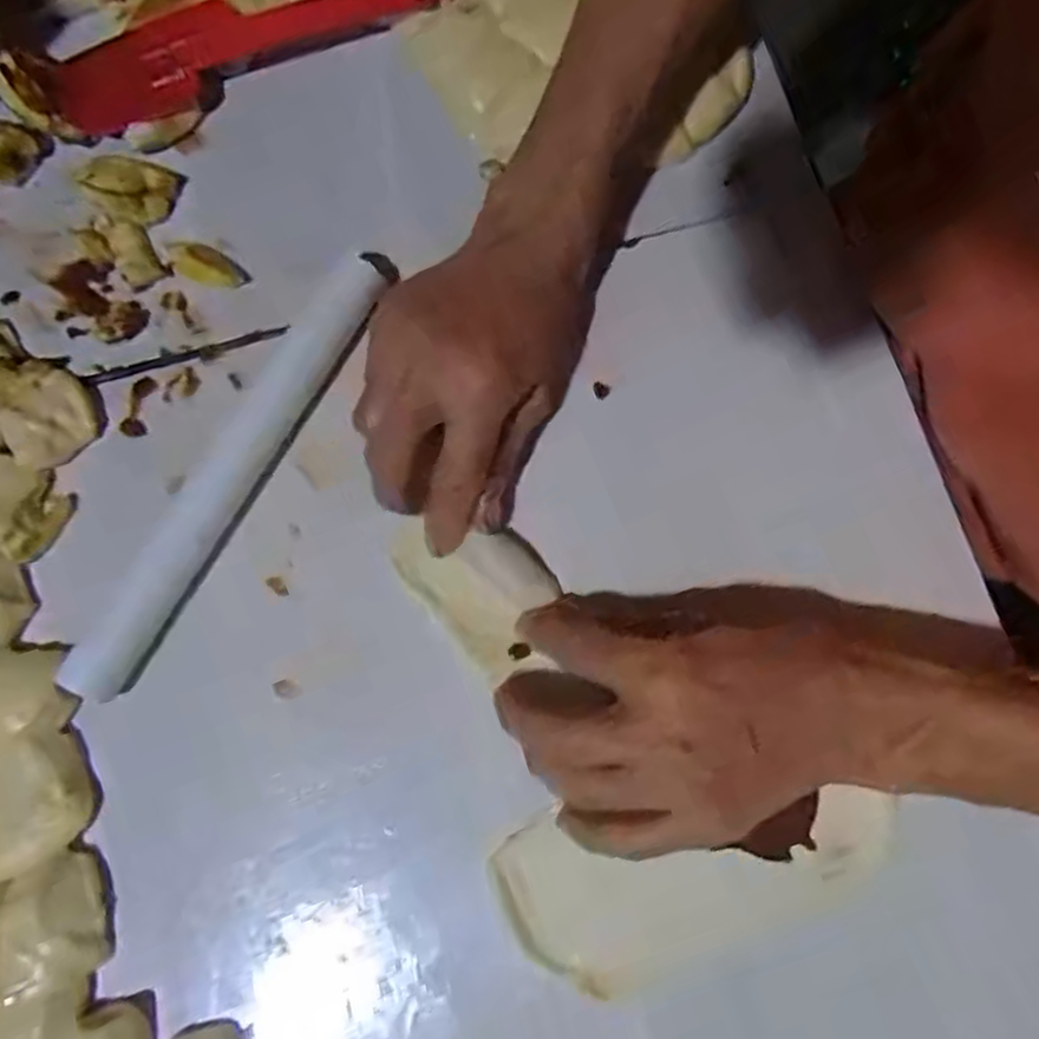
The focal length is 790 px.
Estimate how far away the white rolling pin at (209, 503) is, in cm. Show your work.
Opposite edges: (383, 253), (82, 700)
Actual size: about 24.9 cm
Apparent size = sqrt((383 - 82)^2 + (700 - 253)^2) = 539 px
Depth = focal length * actual size / apparent size = 790 * 24.9 / 539 = 36.5 cm
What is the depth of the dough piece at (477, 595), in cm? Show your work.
Opposite edges: (419, 519), (543, 668)
Actual size: about 8.8 cm
Apparent size = sqrt((543 - 419)^2 + (668 - 519)^2) = 194 px
Depth = focal length * actual size / apparent size = 790 * 8.8 / 194 = 35.8 cm
